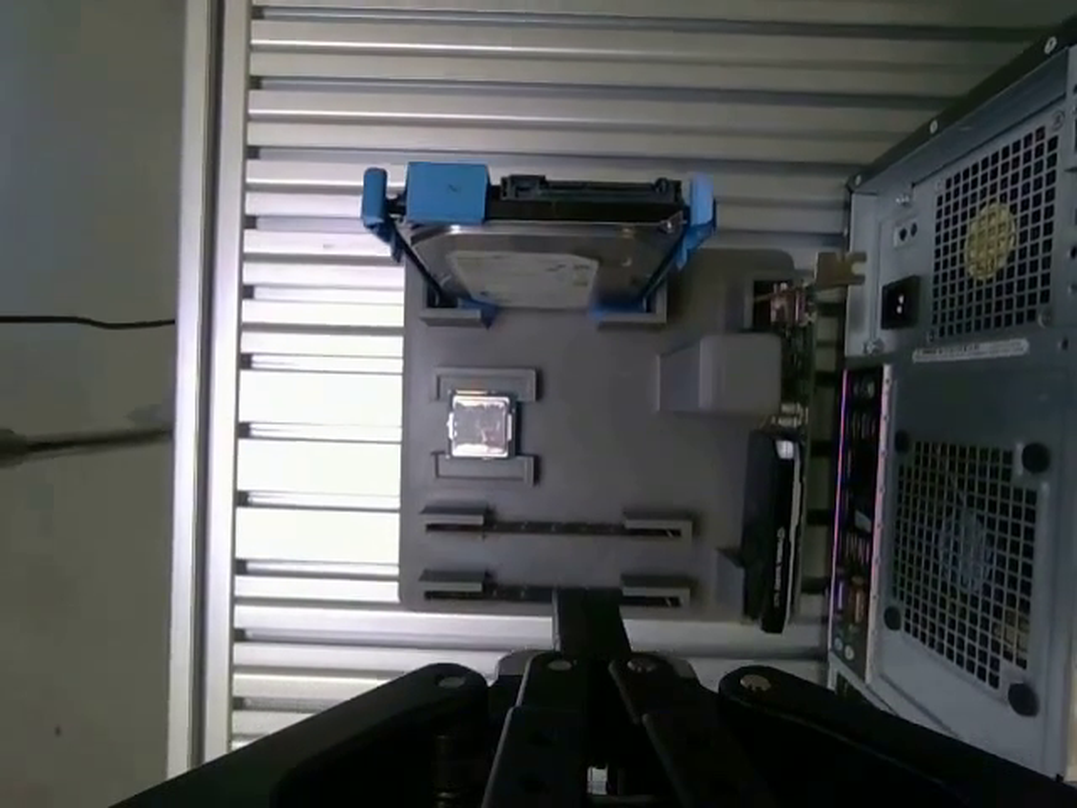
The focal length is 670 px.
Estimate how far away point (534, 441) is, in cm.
36.9
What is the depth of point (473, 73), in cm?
37.6
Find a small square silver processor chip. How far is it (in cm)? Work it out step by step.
Pixel: (480, 416)
Endpoints: (448, 425), (514, 425)
Span in pixels = 514 − 448 = 66 px
True span ≈ 3.5 cm
Depth = focal length × true span / span in pixels = 670 × 3.5 / 66 = 35.5 cm
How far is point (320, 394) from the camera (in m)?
0.38
